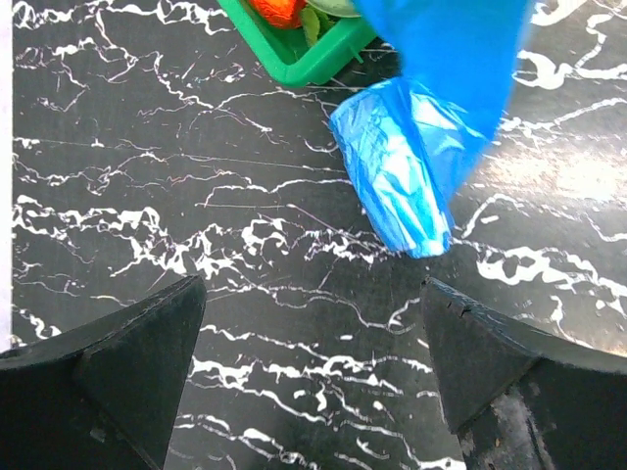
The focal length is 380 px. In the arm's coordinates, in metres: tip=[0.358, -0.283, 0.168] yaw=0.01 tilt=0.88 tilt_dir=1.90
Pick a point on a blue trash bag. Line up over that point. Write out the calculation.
Blue trash bag: pixel (412, 134)
Where the gripper would land: (384, 256)
Offset right in the picture ~ 0.026 m
Offset up in the picture ~ 0.081 m
Picture right, in the arm's axes = (cos(yaw), sin(yaw)) = (cos(0.01), sin(0.01)) = (1.000, 0.010)
Picture up, in the arm's axes = (-sin(yaw), cos(yaw)) = (-0.010, 1.000)
Move = offset right * picture right + offset up * picture up = 0.026 * (1.000, 0.010) + 0.081 * (-0.010, 1.000) = (0.025, 0.081) m
Target = tip + move = (0.358, -0.283) + (0.025, 0.081) = (0.383, -0.202) m
Length of the move = sqrt(0.025**2 + 0.081**2) = 0.085 m
Already lined up (within 0.02 m)? 0.085 >= 0.02, so no
